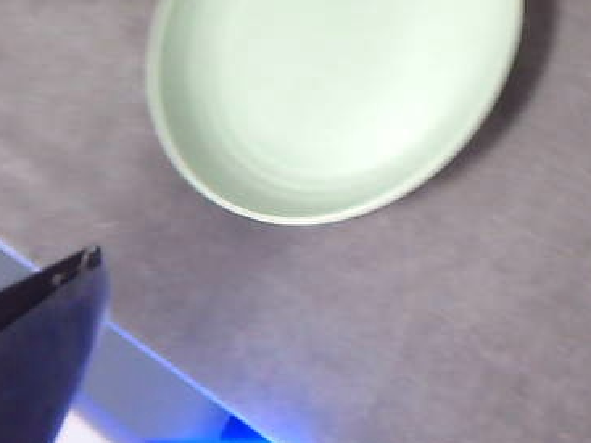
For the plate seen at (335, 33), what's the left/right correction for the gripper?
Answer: 1.4 cm to the left
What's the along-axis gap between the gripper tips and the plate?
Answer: approx. 25.6 cm
